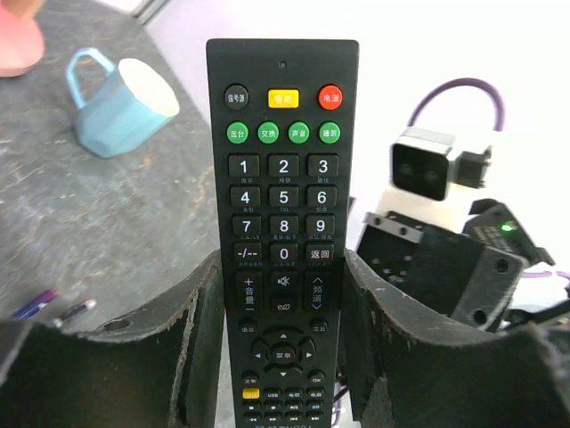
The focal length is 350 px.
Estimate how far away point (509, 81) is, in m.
0.65
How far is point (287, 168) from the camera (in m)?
0.12
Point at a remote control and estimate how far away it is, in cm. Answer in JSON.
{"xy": [283, 94], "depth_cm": 11.0}
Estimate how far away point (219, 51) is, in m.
0.11
